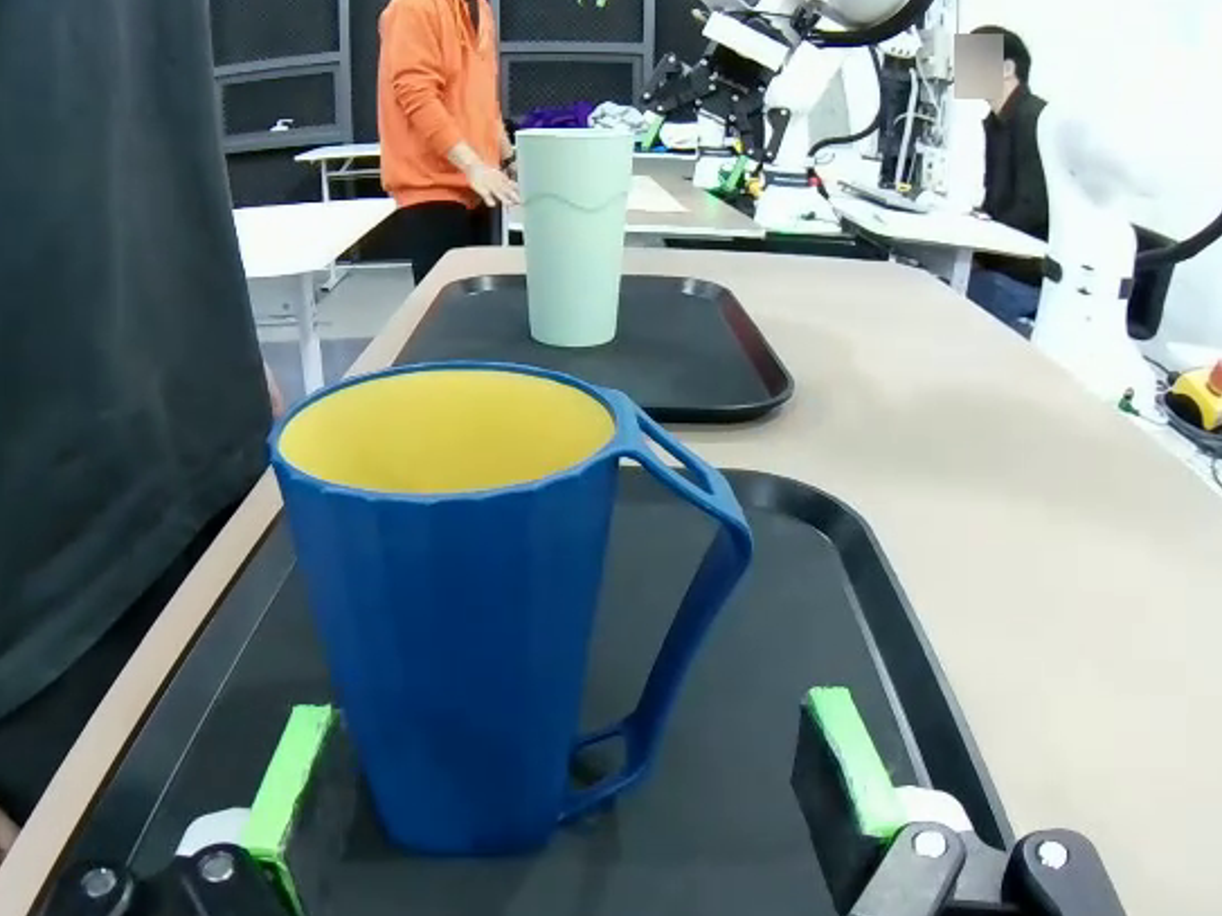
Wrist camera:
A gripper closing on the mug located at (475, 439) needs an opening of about 10 cm.
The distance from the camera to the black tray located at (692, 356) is 58 cm.
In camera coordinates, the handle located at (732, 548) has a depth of 18 cm.
